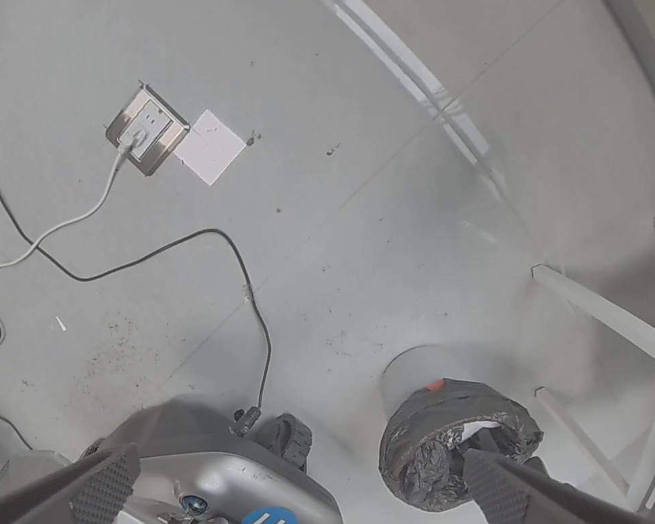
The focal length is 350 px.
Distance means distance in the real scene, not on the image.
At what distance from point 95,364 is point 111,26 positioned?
700mm

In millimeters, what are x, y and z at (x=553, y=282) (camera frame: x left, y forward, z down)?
(-430, 605, 34)

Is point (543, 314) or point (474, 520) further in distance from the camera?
point (474, 520)

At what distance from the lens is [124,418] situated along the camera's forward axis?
0.725 m

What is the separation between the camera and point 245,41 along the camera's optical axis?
51.3 cm

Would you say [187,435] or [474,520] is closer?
[187,435]

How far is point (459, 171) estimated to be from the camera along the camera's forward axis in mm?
606

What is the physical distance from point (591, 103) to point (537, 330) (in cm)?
49.2

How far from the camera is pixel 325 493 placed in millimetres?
597

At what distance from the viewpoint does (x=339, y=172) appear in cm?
59.3

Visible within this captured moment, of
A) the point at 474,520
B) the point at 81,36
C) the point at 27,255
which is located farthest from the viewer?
the point at 474,520

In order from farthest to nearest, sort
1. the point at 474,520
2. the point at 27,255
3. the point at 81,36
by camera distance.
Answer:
the point at 474,520 > the point at 27,255 > the point at 81,36

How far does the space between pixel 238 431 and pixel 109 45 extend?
0.746 metres

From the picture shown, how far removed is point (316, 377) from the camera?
2.346 feet

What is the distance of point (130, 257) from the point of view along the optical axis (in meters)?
0.607

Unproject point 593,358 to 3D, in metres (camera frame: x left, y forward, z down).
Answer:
(-0.692, 0.763, 0.236)

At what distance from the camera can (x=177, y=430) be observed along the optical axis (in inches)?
22.79

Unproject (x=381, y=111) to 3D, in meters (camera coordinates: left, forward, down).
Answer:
(-0.093, 0.567, -0.254)

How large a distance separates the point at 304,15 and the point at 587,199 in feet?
2.118

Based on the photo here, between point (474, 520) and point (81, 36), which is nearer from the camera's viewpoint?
point (81, 36)

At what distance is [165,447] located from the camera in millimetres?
526

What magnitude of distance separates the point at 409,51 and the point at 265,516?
2.710 ft

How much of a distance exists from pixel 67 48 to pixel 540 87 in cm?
86.4
